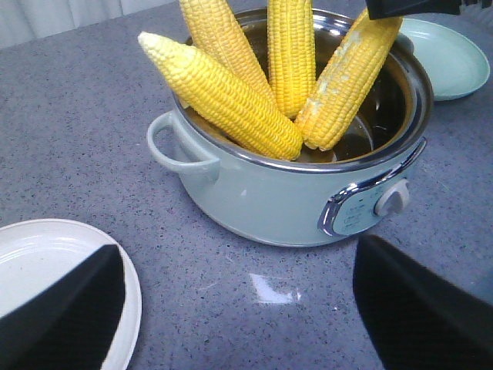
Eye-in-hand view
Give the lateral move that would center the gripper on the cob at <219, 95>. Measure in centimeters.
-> left by 1.3 cm
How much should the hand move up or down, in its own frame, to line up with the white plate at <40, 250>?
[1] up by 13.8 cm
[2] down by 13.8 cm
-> 2
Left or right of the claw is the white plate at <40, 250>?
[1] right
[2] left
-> 2
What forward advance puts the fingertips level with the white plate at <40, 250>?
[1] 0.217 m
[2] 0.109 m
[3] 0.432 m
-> 1
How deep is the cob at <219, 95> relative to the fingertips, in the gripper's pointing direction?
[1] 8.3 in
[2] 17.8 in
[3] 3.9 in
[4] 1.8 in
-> 1
